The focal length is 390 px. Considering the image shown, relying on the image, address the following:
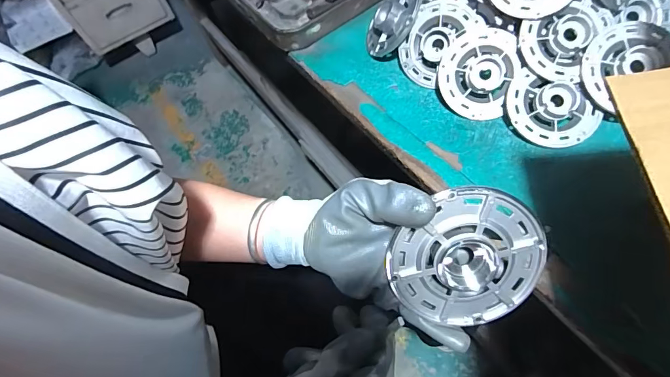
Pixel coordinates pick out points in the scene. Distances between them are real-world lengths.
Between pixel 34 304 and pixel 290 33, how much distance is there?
0.52m

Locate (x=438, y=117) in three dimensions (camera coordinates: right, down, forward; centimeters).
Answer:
(13.9, -9.5, 52.9)

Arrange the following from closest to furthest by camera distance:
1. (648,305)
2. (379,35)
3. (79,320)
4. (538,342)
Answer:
(79,320), (648,305), (379,35), (538,342)

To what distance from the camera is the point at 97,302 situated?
0.24 m

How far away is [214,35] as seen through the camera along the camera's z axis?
1.42 m

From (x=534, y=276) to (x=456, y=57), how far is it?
1.050 feet

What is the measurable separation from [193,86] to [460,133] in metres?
1.46

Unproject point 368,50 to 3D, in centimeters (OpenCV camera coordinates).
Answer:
(5.1, -21.2, 60.5)

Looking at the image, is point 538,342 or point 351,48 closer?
point 351,48

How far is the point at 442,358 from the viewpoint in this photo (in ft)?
3.47

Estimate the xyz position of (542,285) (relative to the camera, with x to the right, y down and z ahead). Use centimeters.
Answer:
(21.6, 10.1, 41.2)

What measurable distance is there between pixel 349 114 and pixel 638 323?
0.41m

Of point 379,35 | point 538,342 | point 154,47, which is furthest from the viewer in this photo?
point 154,47

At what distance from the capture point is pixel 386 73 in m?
0.58

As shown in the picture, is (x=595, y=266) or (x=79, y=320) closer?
(x=79, y=320)

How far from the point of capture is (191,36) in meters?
1.87

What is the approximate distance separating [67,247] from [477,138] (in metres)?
0.45

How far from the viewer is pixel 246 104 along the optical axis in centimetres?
157.8

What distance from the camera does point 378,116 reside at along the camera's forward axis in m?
0.55

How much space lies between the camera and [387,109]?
1.806 feet

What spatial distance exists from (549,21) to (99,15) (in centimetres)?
163.7

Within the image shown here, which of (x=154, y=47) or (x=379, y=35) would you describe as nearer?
(x=379, y=35)

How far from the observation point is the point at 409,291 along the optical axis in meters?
0.30
